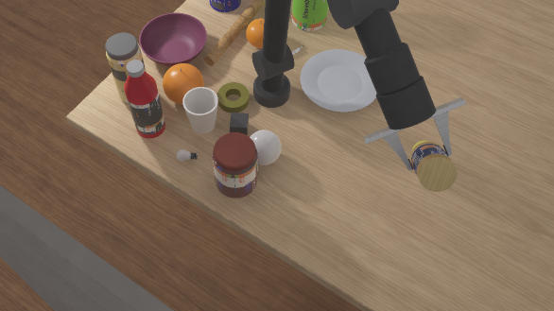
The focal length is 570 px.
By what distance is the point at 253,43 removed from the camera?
48.57 inches

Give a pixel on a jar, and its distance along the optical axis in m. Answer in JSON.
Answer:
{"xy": [235, 164], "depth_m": 0.973}

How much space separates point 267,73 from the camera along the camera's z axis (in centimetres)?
108.0

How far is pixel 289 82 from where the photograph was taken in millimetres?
1174

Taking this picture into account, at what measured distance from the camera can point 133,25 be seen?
2364 millimetres

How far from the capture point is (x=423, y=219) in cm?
105.8

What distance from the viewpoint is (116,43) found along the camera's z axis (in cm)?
106.0

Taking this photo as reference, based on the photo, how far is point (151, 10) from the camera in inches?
94.97

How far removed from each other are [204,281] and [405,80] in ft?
4.188

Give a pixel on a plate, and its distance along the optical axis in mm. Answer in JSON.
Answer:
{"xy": [337, 80], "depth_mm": 1216}

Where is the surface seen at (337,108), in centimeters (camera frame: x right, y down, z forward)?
(12.0, -9.6, 116.6)

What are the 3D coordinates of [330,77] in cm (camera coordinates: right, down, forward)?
(11.2, -16.7, 122.1)

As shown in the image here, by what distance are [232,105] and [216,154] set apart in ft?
0.656

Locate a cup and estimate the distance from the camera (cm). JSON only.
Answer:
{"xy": [199, 105], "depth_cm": 113.7}

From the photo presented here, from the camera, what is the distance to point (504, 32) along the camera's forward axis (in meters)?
1.307
